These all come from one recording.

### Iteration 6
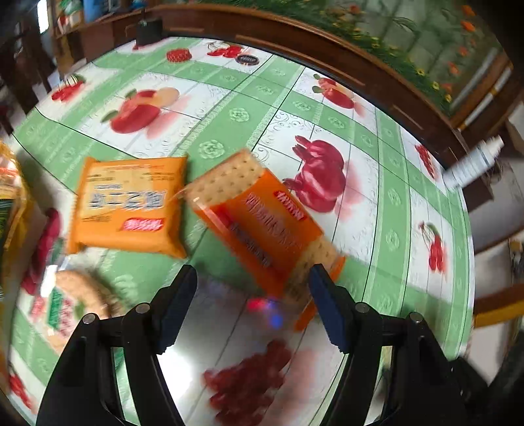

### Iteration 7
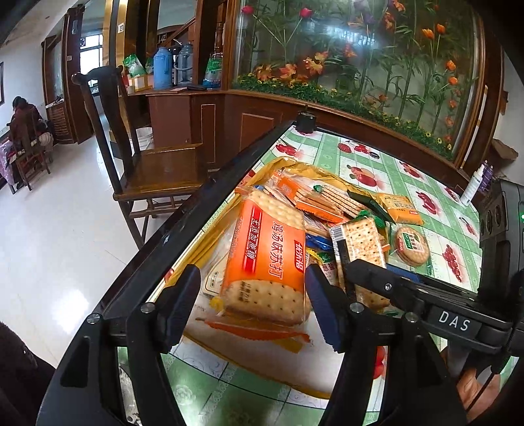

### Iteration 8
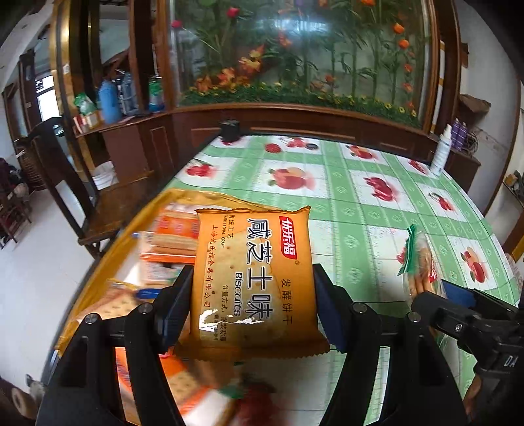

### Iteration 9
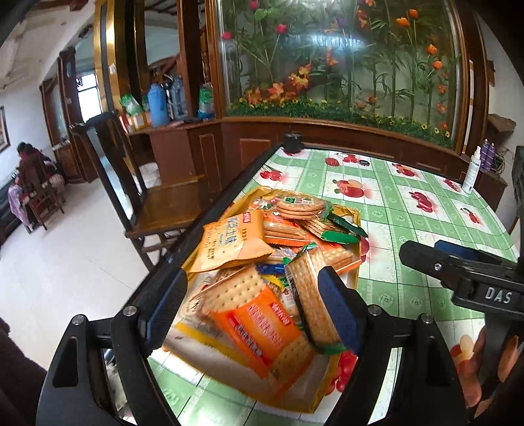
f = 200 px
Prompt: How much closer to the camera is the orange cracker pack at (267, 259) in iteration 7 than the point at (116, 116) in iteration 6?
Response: 4.1 cm

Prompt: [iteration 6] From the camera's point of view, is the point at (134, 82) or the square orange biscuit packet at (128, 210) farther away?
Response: The point at (134, 82)

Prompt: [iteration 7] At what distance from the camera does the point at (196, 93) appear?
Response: 114.3 cm

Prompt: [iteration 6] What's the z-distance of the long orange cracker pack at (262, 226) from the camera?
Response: 12.2 cm

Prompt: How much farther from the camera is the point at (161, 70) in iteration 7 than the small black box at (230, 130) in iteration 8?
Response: 57.1 cm

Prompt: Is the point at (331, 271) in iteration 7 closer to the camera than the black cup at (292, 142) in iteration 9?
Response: Yep

